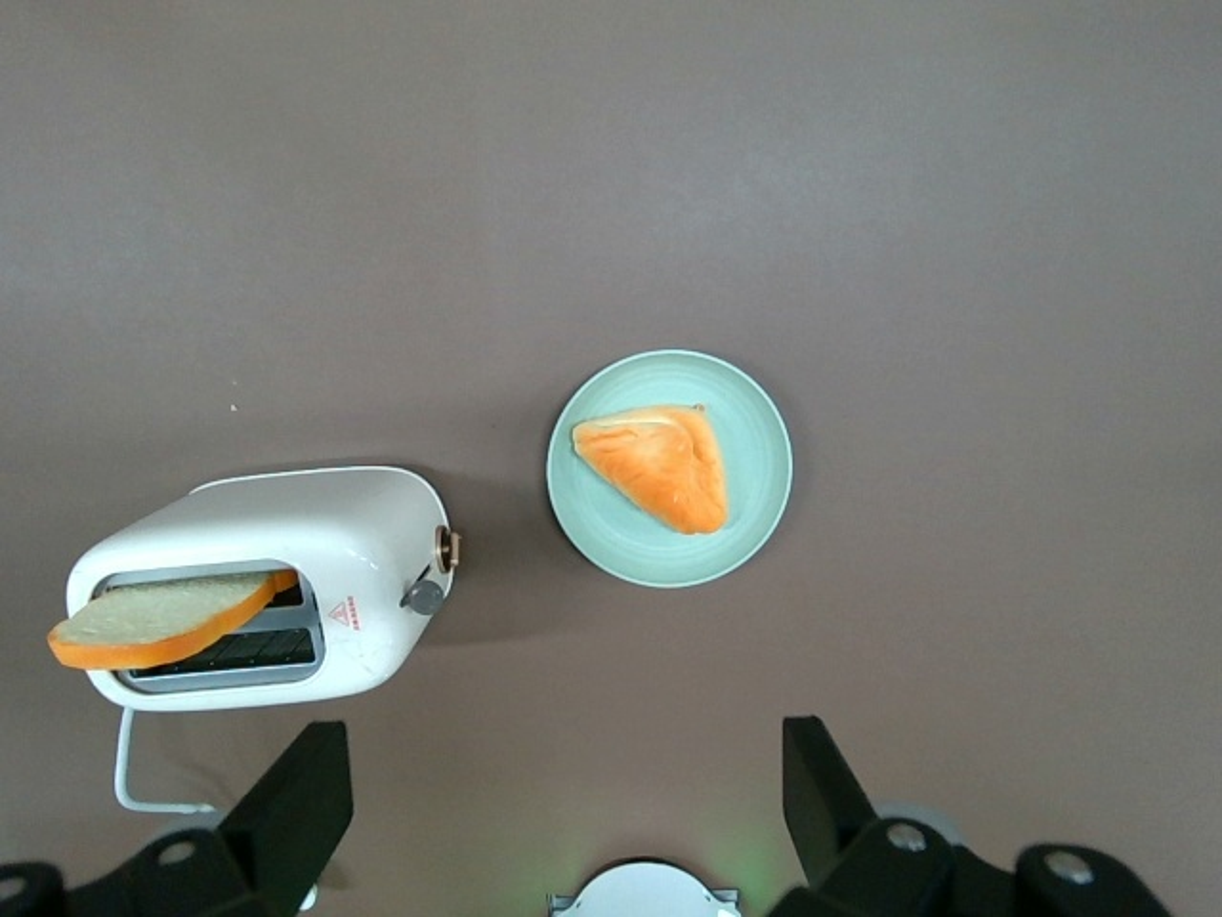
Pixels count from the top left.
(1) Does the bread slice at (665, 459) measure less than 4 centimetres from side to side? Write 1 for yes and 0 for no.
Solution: 0
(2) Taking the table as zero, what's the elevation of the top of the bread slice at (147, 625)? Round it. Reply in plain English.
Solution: Its top is 24 centimetres up.
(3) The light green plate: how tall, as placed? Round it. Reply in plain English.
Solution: It's 2 centimetres tall.
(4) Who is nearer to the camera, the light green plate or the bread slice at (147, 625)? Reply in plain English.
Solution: That would be the bread slice.
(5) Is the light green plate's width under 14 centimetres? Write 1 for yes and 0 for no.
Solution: 0
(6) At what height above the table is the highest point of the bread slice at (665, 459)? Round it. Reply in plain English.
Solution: It reaches 5 centimetres.
